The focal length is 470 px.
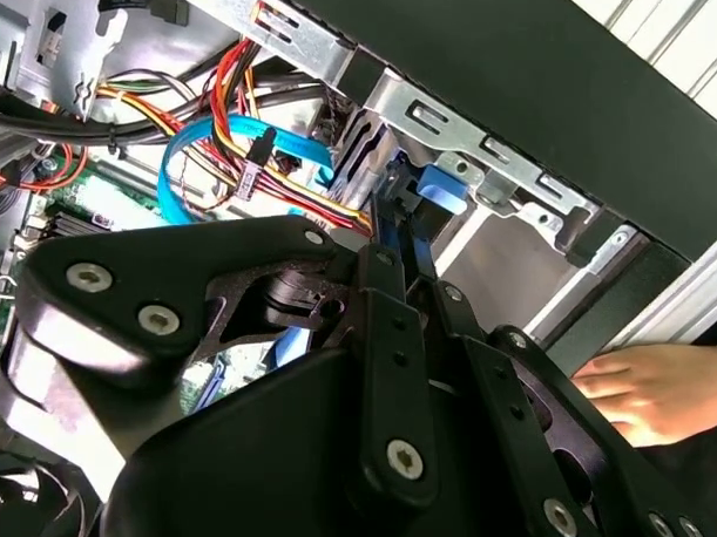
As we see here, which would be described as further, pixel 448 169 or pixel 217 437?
pixel 448 169

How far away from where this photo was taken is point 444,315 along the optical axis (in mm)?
120

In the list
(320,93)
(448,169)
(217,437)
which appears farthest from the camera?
(320,93)

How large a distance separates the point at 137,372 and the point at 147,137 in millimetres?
211

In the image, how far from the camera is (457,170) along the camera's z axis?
0.151 m

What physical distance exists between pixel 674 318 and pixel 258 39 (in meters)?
0.418

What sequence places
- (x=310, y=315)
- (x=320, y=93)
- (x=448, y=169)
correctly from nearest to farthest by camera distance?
(x=310, y=315) → (x=448, y=169) → (x=320, y=93)

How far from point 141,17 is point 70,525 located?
1.137 feet

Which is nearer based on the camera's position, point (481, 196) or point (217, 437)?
point (217, 437)

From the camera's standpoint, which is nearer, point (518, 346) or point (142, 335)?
point (142, 335)

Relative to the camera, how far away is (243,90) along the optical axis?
213mm

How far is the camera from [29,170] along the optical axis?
0.888ft

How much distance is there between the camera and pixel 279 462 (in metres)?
0.064

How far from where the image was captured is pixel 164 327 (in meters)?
0.070

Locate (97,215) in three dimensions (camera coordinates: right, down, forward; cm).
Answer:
(-16.8, -3.5, 29.7)

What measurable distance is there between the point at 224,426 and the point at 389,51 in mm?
98

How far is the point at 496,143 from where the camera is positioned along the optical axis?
137 mm

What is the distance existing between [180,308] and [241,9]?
8.2cm

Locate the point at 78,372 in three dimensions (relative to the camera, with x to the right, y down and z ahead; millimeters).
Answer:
(-42, 15, 68)

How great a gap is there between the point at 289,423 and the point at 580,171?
0.115 m

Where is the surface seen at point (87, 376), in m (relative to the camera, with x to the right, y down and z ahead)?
(-0.040, 0.016, 0.069)

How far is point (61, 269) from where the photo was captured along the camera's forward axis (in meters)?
0.070

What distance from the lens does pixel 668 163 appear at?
0.453 ft
